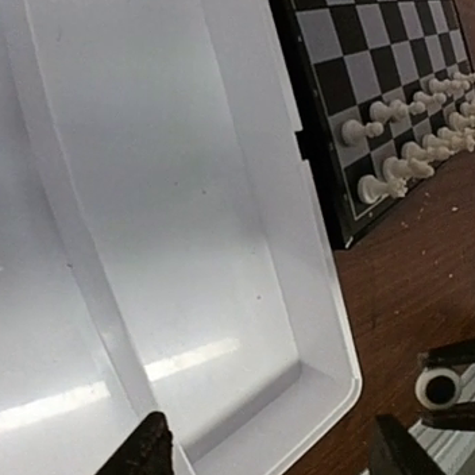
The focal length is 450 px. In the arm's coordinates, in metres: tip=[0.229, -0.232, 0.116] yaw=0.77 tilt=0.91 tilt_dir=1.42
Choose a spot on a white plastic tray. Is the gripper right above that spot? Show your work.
White plastic tray: at (76, 242)
Where the gripper would land: (86, 344)
Gap right in the image ≈ -0.004 m
Gap up in the image ≈ 0.042 m
Image right, in the arm's axes = (cos(yaw), sin(yaw)) = (cos(0.77), sin(0.77)) = (0.718, 0.696)
Image up, in the arm's axes = (-sin(yaw), cos(yaw)) = (-0.696, 0.718)
Move = gap right × image right + gap up × image up = -0.004 × (0.718, 0.696) + 0.042 × (-0.696, 0.718) = (-0.032, 0.027) m
Target = tip + move = (0.229, -0.232) + (-0.032, 0.027) = (0.197, -0.205) m
Length of the move = √((-0.032)² + 0.027²) = 0.042 m
Lined up (within 0.02 m)? 0.042 ≥ 0.02, so no
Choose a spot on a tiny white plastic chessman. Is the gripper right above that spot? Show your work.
Tiny white plastic chessman: at (355, 132)
Where the gripper would land: (86, 344)
Gap right in the image ≈ 0.150 m
Gap up in the image ≈ 0.106 m
Image right, in the arm's axes = (cos(yaw), sin(yaw)) = (cos(0.77), sin(0.77)) = (0.718, 0.696)
Image up, in the arm's axes = (-sin(yaw), cos(yaw)) = (-0.696, 0.718)
Move = gap right × image right + gap up × image up = 0.150 × (0.718, 0.696) + 0.106 × (-0.696, 0.718) = (0.034, 0.181) m
Target = tip + move = (0.229, -0.232) + (0.034, 0.181) = (0.263, -0.051) m
Length of the move = √(0.034² + 0.181²) = 0.184 m
Lined up (within 0.02 m)? 0.184 ≥ 0.02, so no
